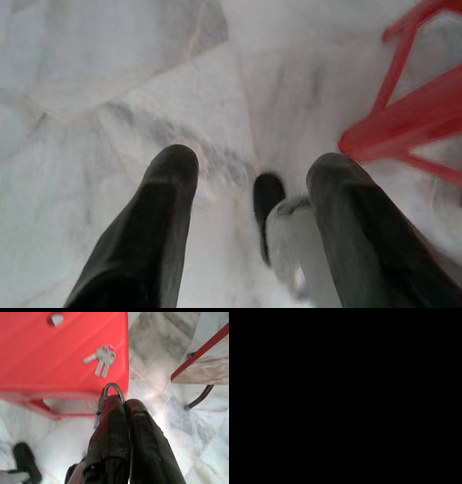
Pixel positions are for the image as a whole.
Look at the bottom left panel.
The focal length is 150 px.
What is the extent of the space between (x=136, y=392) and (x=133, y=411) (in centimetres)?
62.8

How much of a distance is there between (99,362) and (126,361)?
46mm

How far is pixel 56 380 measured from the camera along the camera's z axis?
0.23m

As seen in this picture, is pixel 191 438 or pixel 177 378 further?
pixel 191 438

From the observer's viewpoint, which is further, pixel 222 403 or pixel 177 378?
pixel 222 403

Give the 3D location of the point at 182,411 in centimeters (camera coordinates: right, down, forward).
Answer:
(34.0, 7.3, 68.8)

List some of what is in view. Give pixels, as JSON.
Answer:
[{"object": "metal key ring", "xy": [113, 388]}]

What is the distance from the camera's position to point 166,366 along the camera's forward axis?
722 mm

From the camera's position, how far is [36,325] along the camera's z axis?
9.87 inches

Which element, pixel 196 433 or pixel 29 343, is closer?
pixel 29 343

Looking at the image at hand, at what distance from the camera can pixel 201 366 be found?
1.067 feet

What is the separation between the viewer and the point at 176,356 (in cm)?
73.5

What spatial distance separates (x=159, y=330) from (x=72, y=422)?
654mm

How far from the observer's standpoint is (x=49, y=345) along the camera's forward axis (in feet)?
0.80

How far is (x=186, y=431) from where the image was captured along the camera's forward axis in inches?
26.52

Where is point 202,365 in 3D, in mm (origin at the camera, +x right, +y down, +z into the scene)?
(206, -70, 323)

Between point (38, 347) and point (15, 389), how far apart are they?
0.259 feet

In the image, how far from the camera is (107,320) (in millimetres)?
257
